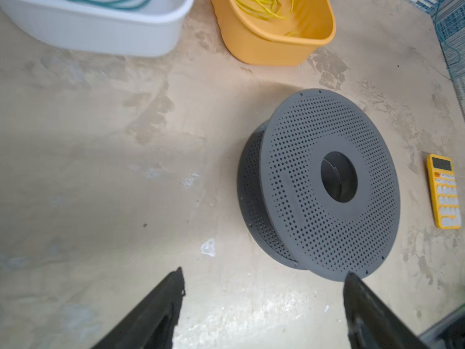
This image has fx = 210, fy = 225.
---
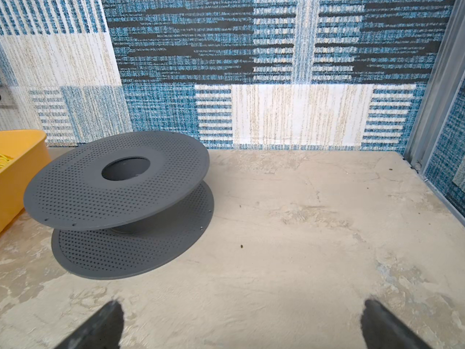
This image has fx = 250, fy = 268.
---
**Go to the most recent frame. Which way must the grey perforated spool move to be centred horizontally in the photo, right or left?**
Right.

